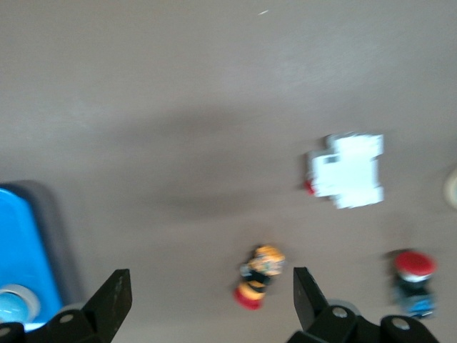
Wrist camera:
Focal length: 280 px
[request] Up-down offset from the TCP line to the white breaker at column 345, row 171, per the wrist camera (cm)? Tell me briefly.
[reply] Roughly 4.5 cm up.
[request] Per the end effector's camera, does it need to go up or down to point at the orange button at column 258, row 282? Answer in a sentence.
[reply] Go down.
[request] Give the lateral move that would center the gripper on the tray at column 22, row 242. I need it in cm. Tell me briefly.
[reply] Looks like 27.7 cm to the left.
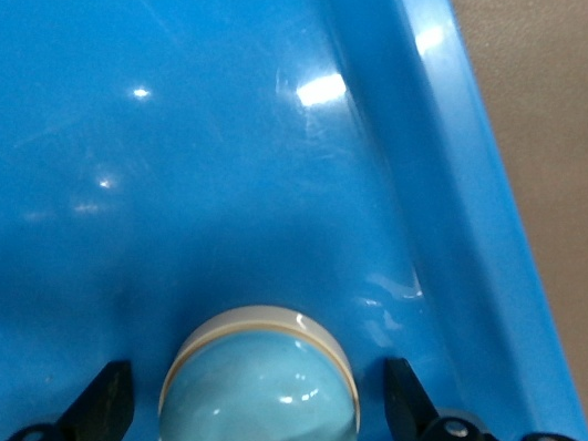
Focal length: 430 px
[request] Give the lateral move that would center the gripper on the light-blue bell at column 258, row 398. I need it in cm. Tell me briefly.
[reply] Looks like 0.3 cm to the right.
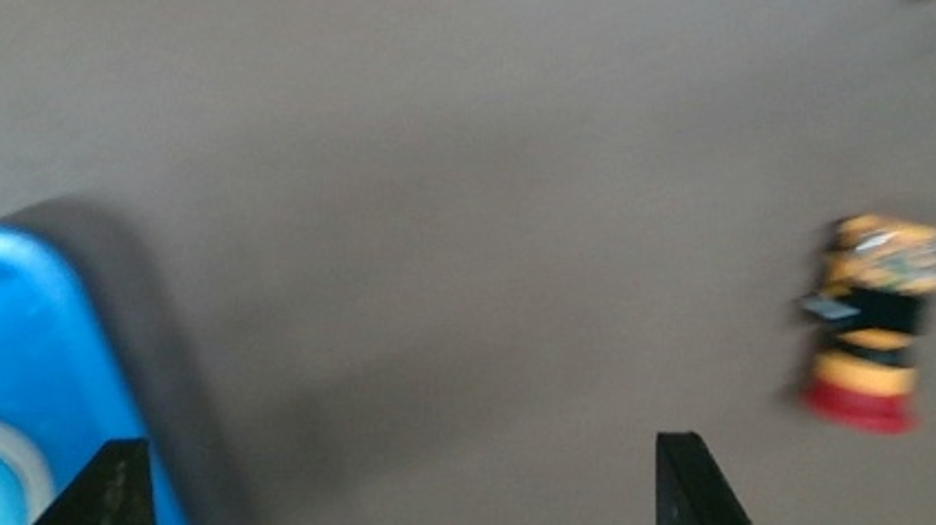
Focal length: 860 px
[request] Give the lateral move that would center the gripper on the yellow-red button at column 877, row 323. I need it in cm. Tell me briefly.
[reply] Looks like 16.5 cm to the right.
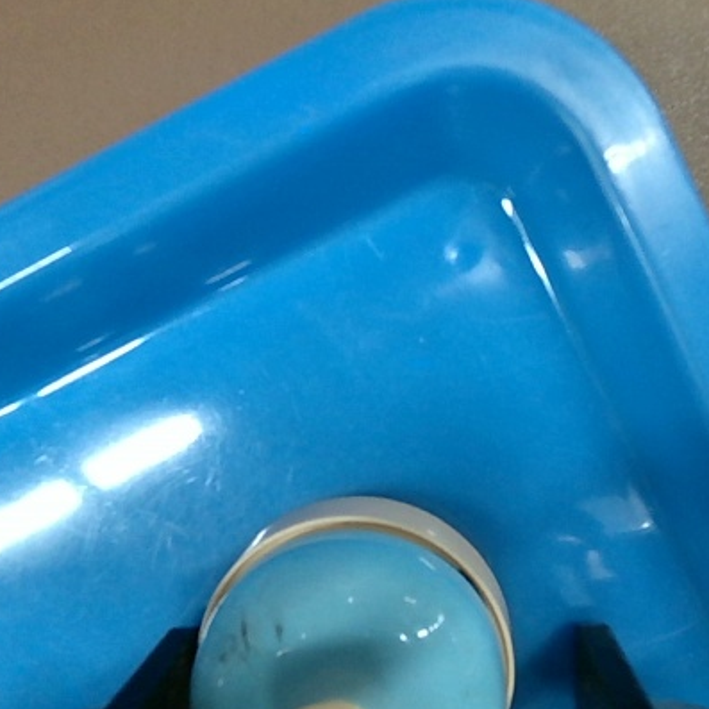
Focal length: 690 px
[request] Give the lateral move that would center the gripper on the pale blue bell at column 356, row 675. I need it in cm. Tell me briefly.
[reply] Looks like 0.3 cm to the left.
